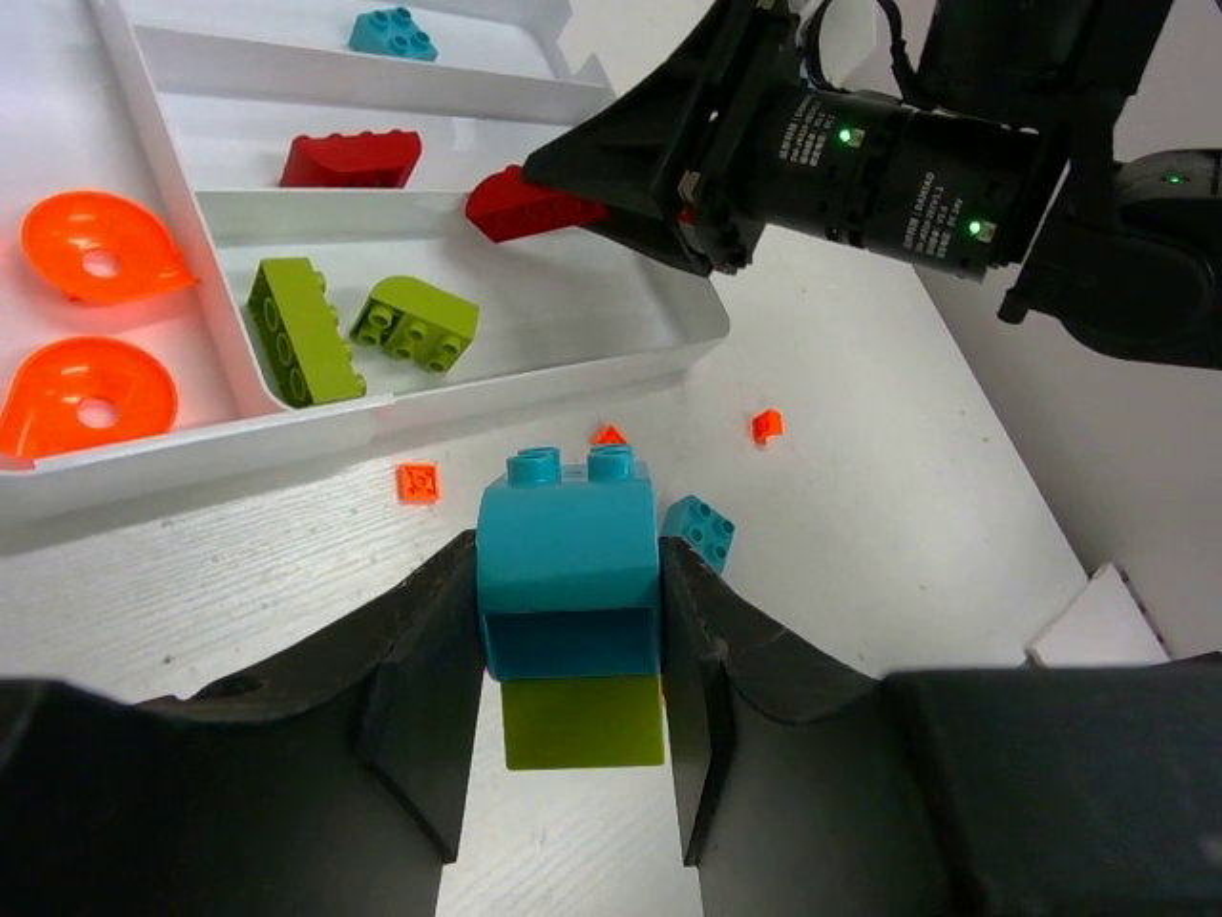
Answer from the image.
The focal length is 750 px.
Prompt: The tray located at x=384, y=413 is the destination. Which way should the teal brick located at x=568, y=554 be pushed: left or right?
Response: left

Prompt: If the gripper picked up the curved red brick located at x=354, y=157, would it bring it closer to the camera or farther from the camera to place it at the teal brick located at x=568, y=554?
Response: closer

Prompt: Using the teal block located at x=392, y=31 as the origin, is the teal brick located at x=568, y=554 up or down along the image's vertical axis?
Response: down

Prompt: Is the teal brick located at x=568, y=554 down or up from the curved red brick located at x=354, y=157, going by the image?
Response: down

